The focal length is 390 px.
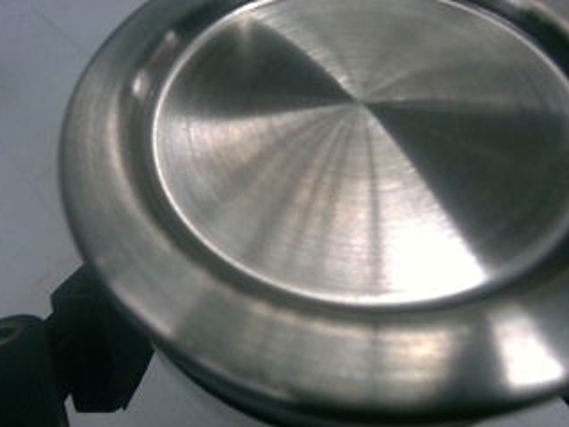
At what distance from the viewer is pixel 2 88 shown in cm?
30.4

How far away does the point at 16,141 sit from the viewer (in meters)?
0.27

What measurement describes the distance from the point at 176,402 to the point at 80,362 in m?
0.10

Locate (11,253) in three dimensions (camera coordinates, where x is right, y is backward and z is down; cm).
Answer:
(-14.7, -21.0, 2.2)

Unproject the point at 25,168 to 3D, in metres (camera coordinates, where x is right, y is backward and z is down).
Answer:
(-0.165, -0.249, -0.029)

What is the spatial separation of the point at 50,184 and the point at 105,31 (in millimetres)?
190

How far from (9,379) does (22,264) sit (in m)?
0.18

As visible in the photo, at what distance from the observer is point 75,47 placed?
340 mm

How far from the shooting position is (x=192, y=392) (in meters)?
0.16

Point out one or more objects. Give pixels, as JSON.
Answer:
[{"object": "dish", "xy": [361, 194]}]

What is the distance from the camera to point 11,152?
0.26 metres

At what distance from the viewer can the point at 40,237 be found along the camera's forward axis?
0.22 metres

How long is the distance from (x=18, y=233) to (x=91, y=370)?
18.2cm

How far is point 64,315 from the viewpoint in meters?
0.07

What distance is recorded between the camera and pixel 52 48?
1.111ft
